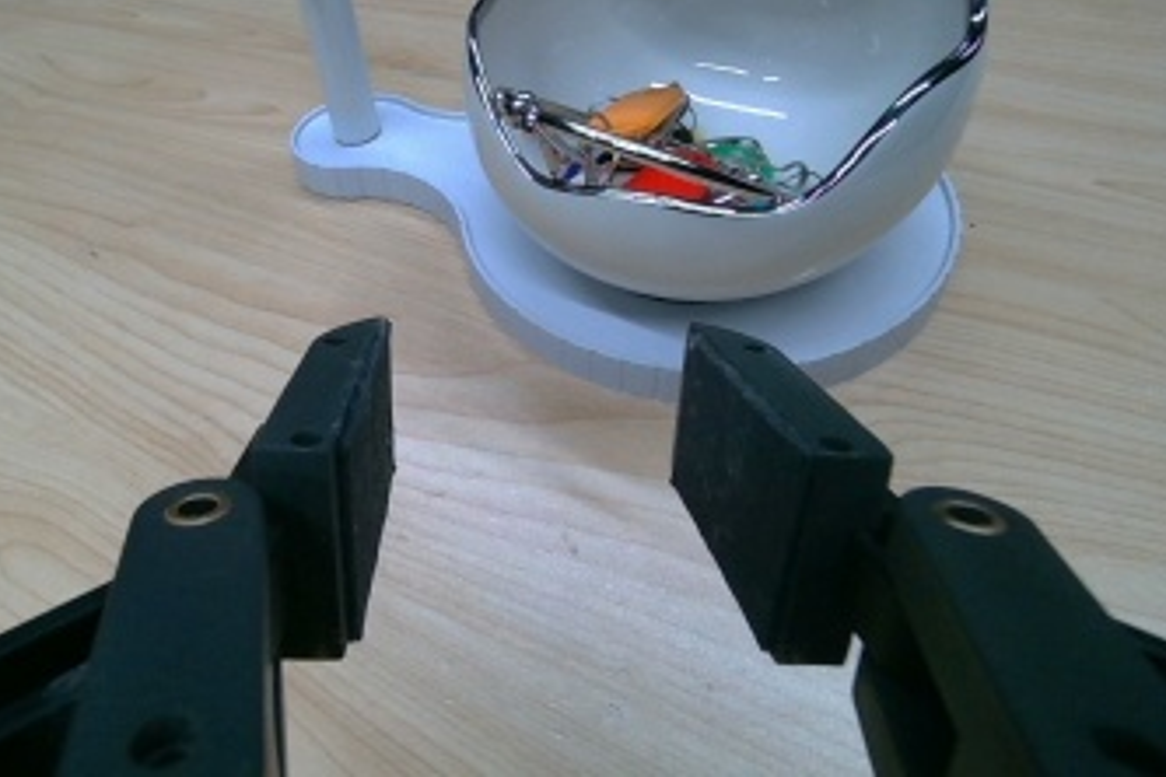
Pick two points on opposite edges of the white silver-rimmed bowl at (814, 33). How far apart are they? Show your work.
Physical size: about 12.1 cm
Opposite edges: (470, 119), (964, 119)
Size in pixels = 964 - 470 = 494 px
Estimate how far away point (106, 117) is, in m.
0.393
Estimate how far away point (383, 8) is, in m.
0.434
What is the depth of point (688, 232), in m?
0.183
